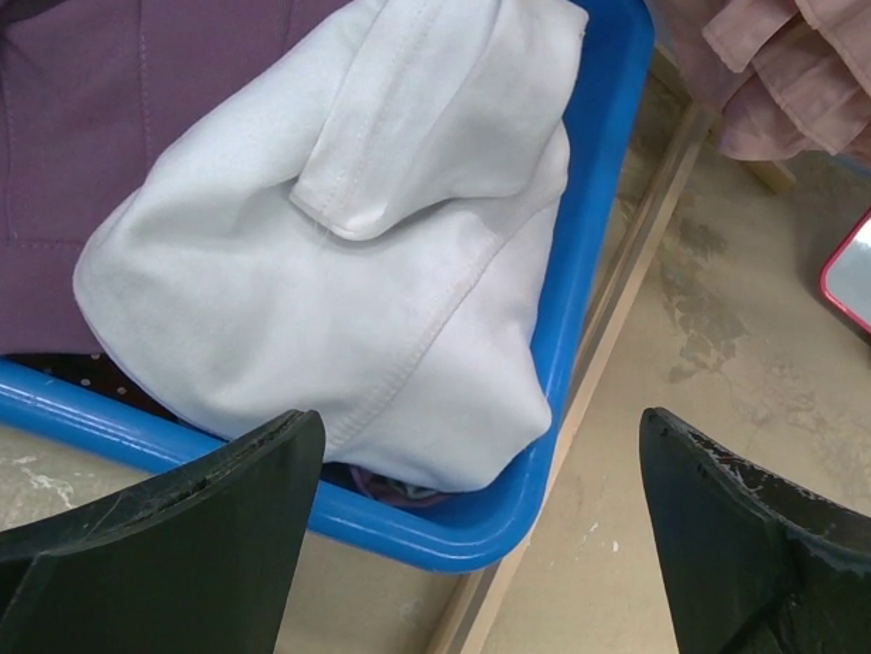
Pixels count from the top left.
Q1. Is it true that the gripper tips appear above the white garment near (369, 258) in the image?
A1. No.

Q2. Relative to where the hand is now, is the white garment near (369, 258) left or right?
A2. Left.

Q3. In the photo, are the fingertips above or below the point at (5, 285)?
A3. Below.

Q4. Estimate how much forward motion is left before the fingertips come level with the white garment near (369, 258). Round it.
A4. Around 4 in.

